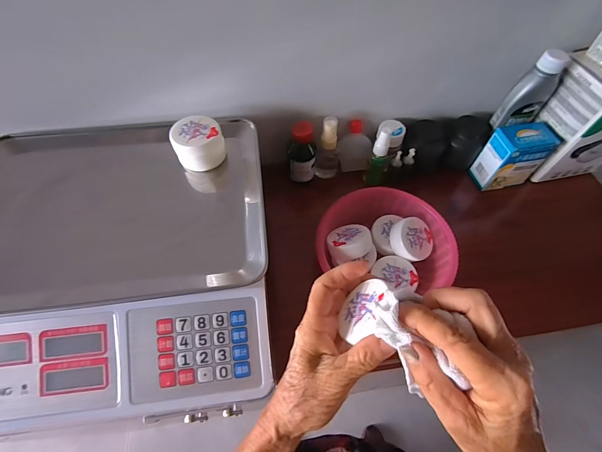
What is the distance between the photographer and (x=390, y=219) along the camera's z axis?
43.7cm

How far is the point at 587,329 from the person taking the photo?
127.7 centimetres

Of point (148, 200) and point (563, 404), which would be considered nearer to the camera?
point (148, 200)

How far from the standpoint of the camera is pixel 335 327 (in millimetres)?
262

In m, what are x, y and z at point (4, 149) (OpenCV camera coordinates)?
(-0.364, -0.094, 0.385)

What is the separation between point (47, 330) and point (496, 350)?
1.297 ft

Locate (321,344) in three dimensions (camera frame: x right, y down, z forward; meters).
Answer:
(0.016, 0.091, 0.241)

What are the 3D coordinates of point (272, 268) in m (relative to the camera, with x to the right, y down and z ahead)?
(-0.057, 0.085, 0.621)

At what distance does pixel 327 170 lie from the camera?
0.509 m

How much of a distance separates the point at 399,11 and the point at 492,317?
2.016 ft

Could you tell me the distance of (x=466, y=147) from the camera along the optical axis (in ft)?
1.576

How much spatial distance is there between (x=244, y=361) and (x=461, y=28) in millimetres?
626

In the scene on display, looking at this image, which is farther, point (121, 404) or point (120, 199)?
point (120, 199)

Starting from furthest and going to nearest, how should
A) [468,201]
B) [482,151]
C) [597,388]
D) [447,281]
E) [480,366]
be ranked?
[597,388] → [468,201] → [482,151] → [447,281] → [480,366]

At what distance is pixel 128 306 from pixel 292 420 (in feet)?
0.678

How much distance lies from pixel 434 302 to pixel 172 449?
1209 mm

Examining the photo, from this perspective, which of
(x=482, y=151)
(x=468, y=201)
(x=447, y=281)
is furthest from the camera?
(x=468, y=201)

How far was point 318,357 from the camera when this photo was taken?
0.790 ft

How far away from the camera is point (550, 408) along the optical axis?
132.9 centimetres

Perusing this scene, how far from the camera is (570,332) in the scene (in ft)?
4.281

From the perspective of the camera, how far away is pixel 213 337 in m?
0.318

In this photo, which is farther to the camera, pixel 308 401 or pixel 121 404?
pixel 121 404
